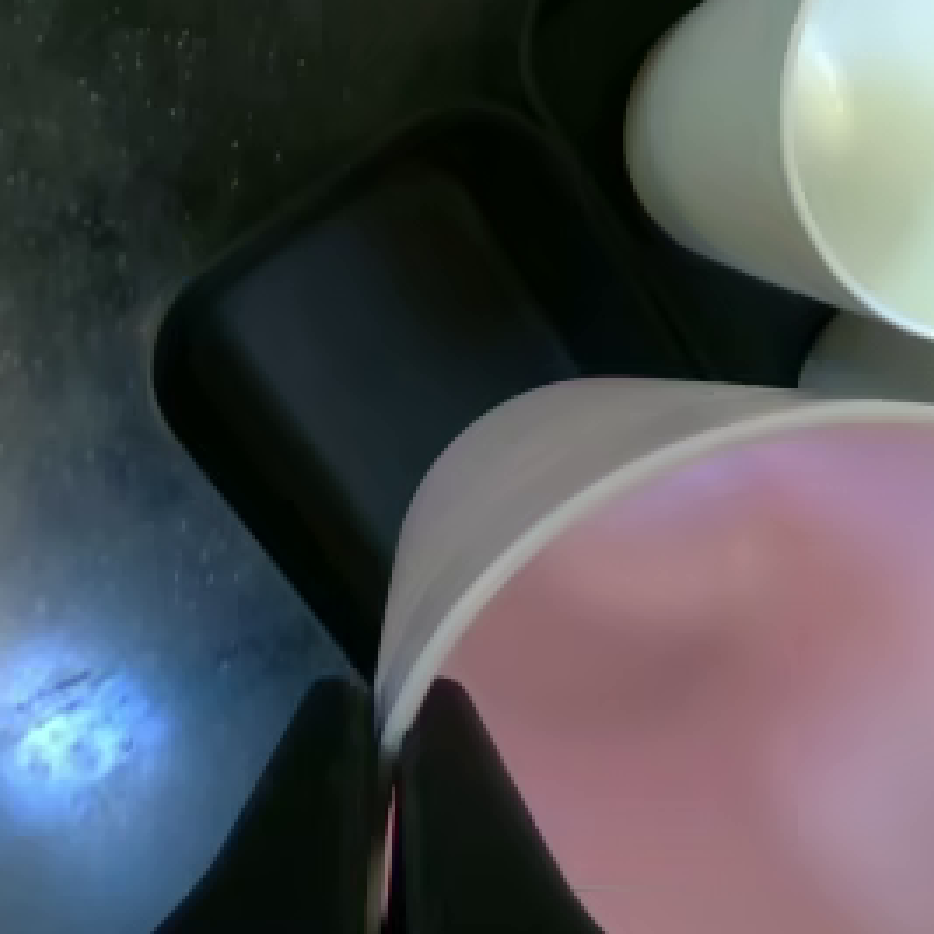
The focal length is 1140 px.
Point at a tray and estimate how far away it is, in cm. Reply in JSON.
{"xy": [432, 292], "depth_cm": 24.8}
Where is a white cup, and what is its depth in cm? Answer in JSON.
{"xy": [921, 127], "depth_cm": 20.0}
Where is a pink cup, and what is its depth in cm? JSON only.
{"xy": [883, 669], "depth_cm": 13.7}
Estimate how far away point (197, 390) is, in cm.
24.2
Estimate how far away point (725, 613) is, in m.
0.150
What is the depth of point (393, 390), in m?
0.249
